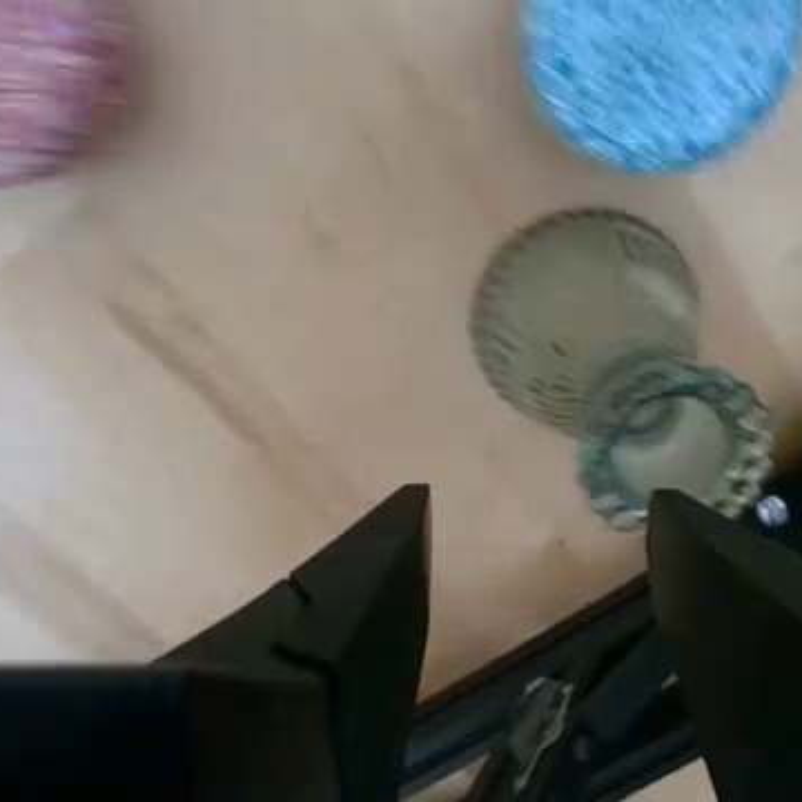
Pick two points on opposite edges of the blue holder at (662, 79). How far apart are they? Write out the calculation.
Actual span ~ 5.6 cm
Edges: (533, 86), (785, 86)
Span in the image = 785 - 533 = 252 px
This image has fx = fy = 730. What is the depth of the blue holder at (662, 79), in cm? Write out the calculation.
Distance = focal length * actual span / span in the image = 730 * 5.6 / 252 = 16.2 cm
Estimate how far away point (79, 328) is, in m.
0.21
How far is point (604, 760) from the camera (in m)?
0.24
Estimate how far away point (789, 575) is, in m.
0.08
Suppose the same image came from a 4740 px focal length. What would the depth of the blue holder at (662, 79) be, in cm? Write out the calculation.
Distance = focal length * actual span / span in the image = 4740 * 5.6 / 252 = 105.3 cm
